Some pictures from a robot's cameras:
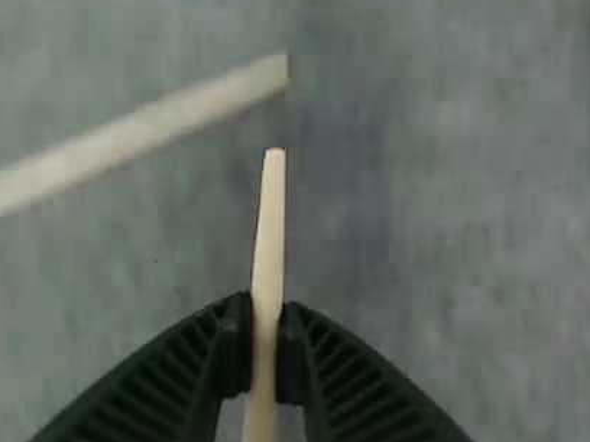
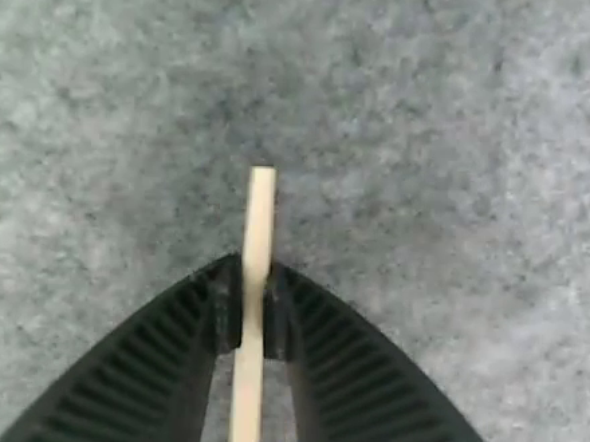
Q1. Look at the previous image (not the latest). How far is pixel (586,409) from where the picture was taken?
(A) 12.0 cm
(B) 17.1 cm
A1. B

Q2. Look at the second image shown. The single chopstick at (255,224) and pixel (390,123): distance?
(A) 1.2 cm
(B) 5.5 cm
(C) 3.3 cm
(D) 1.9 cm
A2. C

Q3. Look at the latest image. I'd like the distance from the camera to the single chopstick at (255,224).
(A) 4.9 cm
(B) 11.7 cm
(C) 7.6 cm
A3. B

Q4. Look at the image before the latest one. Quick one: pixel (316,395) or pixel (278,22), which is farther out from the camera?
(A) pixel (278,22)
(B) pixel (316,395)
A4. A

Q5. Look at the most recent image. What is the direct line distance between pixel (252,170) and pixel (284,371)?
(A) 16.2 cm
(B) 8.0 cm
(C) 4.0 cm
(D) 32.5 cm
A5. C

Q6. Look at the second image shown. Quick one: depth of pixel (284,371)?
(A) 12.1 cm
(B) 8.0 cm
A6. A

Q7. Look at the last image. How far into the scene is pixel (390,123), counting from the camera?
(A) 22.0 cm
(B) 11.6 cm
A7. B

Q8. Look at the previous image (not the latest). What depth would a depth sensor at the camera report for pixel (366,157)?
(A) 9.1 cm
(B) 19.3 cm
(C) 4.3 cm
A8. B

